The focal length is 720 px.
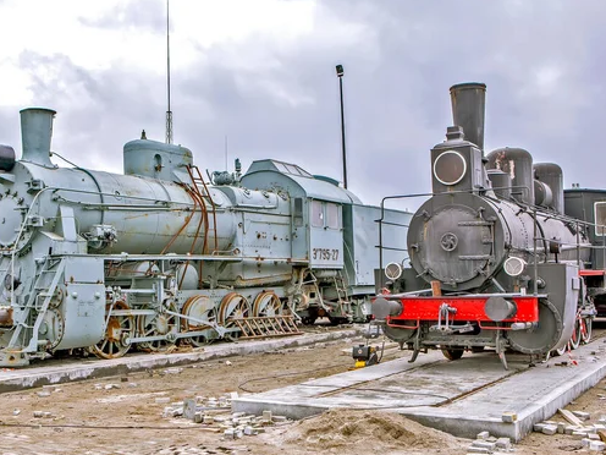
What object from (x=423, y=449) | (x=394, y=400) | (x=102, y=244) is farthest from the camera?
(x=102, y=244)

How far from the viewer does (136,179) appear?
48.1 ft

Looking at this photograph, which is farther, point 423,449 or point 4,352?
point 4,352

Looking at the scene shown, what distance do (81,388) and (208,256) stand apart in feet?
17.2

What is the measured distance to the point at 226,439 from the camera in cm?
661

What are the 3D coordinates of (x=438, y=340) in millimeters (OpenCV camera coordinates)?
(1923, 1612, 10283)

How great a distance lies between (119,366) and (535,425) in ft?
24.1

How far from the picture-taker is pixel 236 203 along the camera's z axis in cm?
1664

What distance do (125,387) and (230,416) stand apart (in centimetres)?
338

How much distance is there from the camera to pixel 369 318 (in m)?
21.4

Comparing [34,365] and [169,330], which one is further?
[169,330]

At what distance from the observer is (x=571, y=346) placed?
40.1ft

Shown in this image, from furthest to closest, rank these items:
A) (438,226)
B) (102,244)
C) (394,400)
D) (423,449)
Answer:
(102,244)
(438,226)
(394,400)
(423,449)

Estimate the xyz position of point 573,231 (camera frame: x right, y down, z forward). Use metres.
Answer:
(5.61, 0.09, 15.04)

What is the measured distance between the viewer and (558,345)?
9772 mm

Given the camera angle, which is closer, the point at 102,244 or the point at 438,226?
the point at 438,226

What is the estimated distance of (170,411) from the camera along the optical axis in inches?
317

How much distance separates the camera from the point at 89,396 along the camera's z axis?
9641mm

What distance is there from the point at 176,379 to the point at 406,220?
536 inches

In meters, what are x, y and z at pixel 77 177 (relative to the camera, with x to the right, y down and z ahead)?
(-4.23, -0.93, 13.34)

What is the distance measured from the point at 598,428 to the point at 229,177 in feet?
40.2

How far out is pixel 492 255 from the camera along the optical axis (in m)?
10.4

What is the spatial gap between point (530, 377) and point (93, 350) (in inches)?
294
